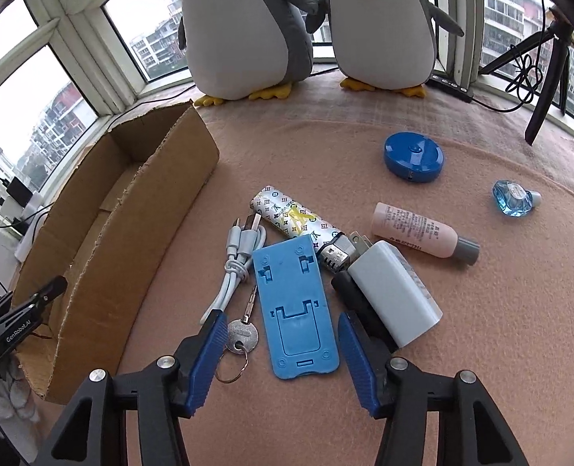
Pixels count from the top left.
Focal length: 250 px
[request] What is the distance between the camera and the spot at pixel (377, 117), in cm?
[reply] about 21.7 cm
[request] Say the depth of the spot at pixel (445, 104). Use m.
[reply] about 0.217 m
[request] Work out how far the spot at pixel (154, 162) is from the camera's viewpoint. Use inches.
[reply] about 5.7 in
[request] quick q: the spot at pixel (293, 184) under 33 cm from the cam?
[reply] yes
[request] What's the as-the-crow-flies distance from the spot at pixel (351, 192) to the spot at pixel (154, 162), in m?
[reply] about 0.140 m
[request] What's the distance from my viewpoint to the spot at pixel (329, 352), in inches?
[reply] about 4.4 in
